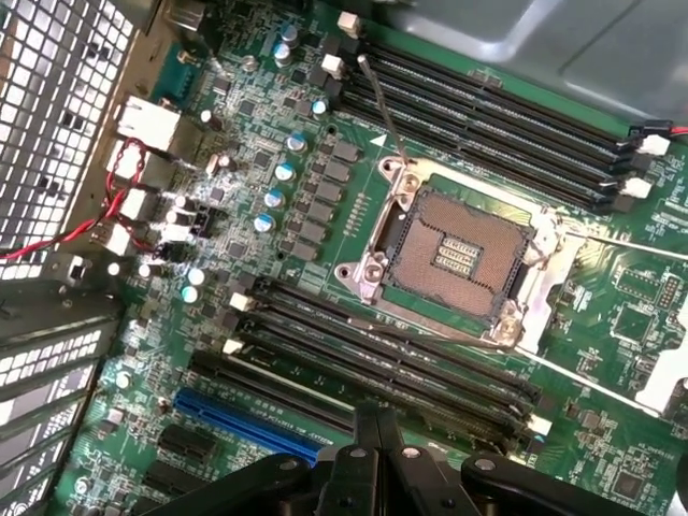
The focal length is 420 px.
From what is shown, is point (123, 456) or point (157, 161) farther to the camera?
point (123, 456)

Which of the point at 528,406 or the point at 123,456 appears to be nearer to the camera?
the point at 528,406

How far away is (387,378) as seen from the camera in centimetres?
20.5

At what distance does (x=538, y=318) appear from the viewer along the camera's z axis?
19.4 centimetres

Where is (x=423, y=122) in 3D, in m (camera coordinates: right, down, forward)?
(0.039, -0.069, 0.206)

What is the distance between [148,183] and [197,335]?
78 millimetres

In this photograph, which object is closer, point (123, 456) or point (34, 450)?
point (34, 450)

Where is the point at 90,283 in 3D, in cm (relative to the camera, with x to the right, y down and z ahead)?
(-12.1, 1.0, 20.2)

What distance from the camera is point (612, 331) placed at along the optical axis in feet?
0.672

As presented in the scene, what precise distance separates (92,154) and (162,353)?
0.100 meters

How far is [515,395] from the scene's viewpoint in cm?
20.2

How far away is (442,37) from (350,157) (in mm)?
73

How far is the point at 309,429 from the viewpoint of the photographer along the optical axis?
21.2 cm

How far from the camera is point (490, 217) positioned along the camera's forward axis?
0.204 m

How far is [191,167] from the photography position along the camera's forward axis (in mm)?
211

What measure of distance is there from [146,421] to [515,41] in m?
0.253

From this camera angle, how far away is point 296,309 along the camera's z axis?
210 millimetres
